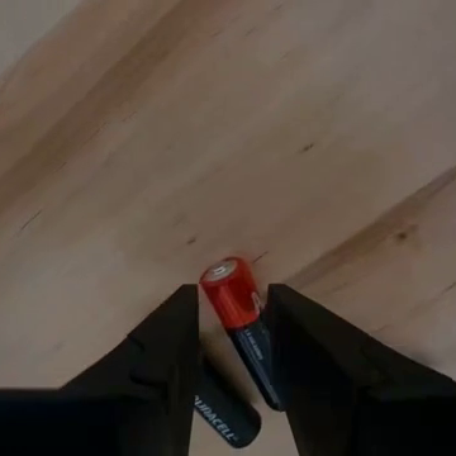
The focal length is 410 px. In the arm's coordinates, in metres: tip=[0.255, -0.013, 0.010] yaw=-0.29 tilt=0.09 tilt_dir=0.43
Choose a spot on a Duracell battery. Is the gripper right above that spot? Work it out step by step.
Duracell battery: at (233, 333)
Where the gripper would land: (227, 296)
Gap right in the image ≈ 0.002 m
Gap up in the image ≈ -0.012 m
Image right, in the arm's axes = (cos(yaw), sin(yaw)) = (cos(-0.29), sin(-0.29)) = (0.958, -0.286)
Image up, in the arm's axes = (-sin(yaw), cos(yaw)) = (0.286, 0.958)
Move = gap right × image right + gap up × image up = 0.002 × (0.958, -0.286) + (-0.012) × (0.286, 0.958) = (-0.002, -0.012) m
Target = tip + move = (0.255, -0.013) + (-0.002, -0.012) = (0.253, -0.025) m
Distance to move = √((-0.002)² + (-0.012)²) = 0.012 m
Lined up (within 0.02 m)? 0.012 < 0.02, so yes
